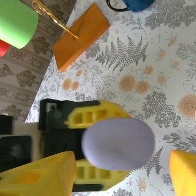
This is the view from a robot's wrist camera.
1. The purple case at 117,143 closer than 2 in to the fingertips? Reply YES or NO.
YES.
